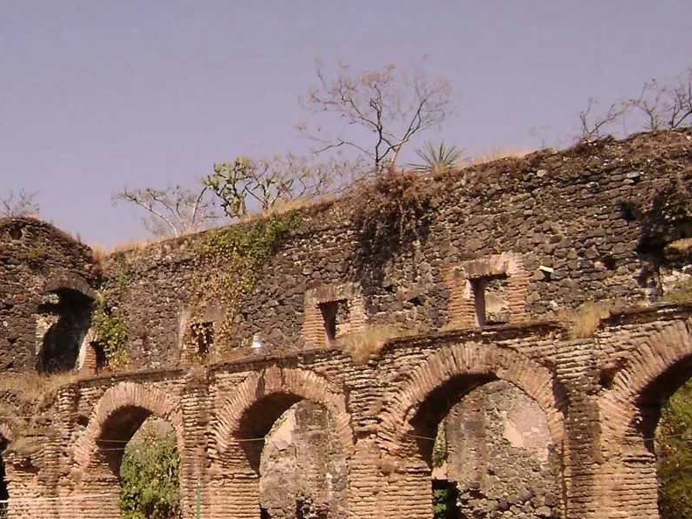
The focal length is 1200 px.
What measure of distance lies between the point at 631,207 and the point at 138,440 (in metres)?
11.6

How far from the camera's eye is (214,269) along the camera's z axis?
26.0 metres

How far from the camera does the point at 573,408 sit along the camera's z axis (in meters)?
15.6

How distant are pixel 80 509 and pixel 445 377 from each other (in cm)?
775

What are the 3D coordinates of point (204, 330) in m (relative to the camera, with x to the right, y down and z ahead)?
(-3.05, 1.52, 25.82)

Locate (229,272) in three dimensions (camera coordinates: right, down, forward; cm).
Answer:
(-249, 27, 2566)

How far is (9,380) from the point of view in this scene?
23384 mm

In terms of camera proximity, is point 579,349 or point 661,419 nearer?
point 579,349

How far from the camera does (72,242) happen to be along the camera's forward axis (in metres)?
28.3

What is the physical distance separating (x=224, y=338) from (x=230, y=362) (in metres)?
6.20

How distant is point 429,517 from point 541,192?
694 centimetres

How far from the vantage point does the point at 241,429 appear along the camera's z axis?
18.9 metres

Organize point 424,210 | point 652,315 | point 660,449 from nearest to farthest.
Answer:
1. point 652,315
2. point 660,449
3. point 424,210

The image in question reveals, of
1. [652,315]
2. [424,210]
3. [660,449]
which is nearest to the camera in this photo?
[652,315]

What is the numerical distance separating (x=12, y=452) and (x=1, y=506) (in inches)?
138

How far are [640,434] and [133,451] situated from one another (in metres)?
13.2

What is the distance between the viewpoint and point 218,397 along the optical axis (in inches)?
753

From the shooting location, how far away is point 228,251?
25.8 m

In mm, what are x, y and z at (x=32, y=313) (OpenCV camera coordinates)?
(-7229, 1232, 27239)

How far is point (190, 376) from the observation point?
19.5 m

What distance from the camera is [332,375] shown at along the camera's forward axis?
1785cm

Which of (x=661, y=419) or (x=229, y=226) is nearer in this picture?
(x=661, y=419)

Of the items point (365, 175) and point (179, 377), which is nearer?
point (179, 377)
